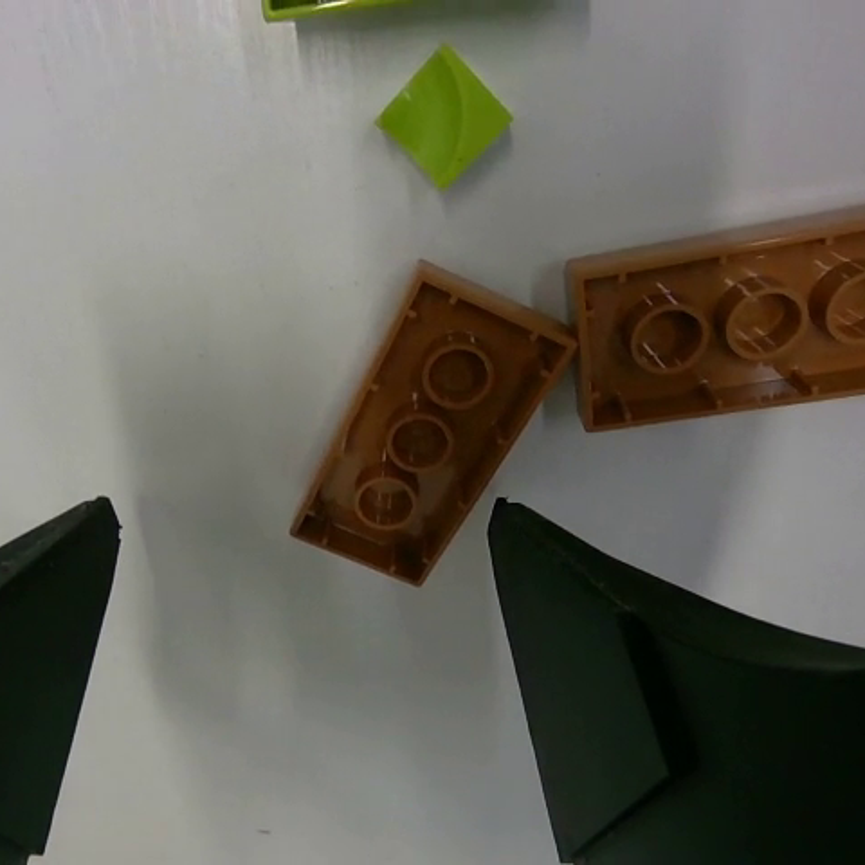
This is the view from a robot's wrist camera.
In comparison with the longer orange brick at [739, 334], is the upturned orange brick at [431, 422] positioned left or right in the photo? left
Which direction on screen, down or up, brings the lime-green square tile to the longer orange brick at [739, 334]? down
In the wrist camera image, which vertical direction is the upturned orange brick at [431, 422] from the lime-green square tile? Reply with down or up. down
To end up at the longer orange brick at [739, 334], should the lime-green square tile be nudged left or right? right
Compared with 3cm, is the lime-green square tile wider? True or false? false
